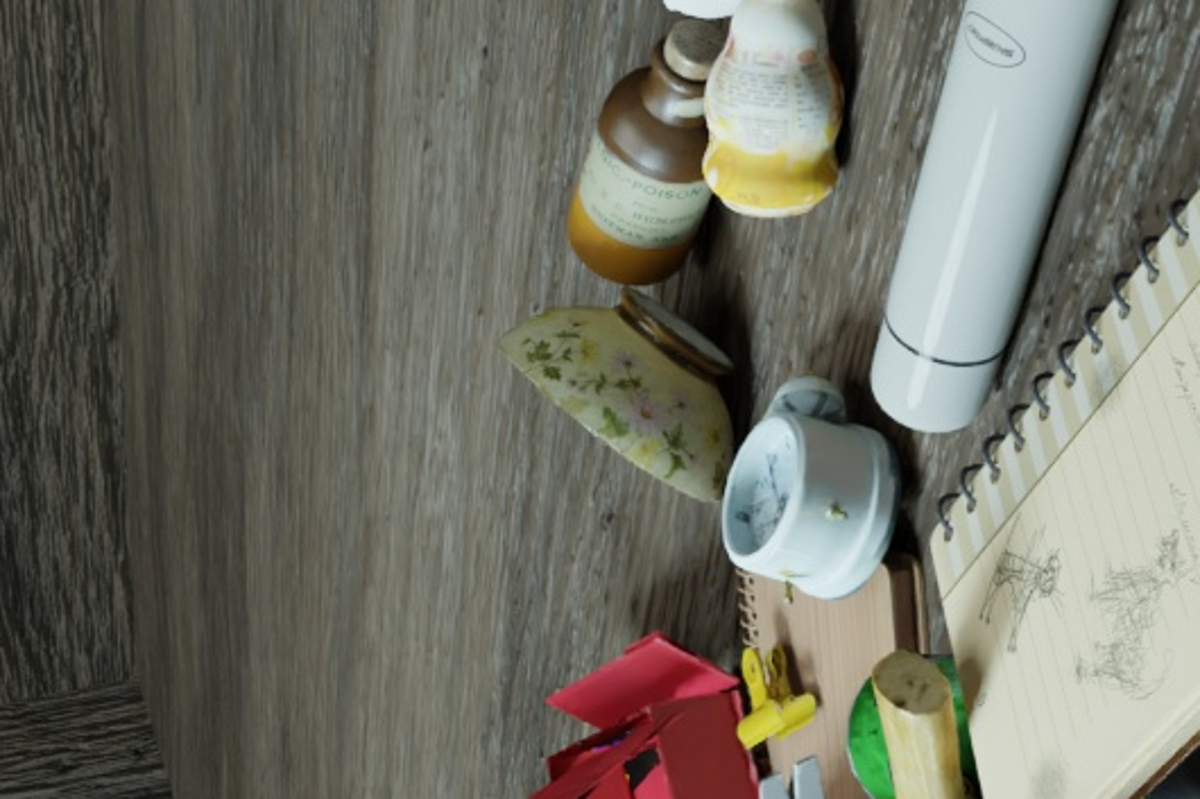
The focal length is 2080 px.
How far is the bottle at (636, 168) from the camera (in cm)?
105.5
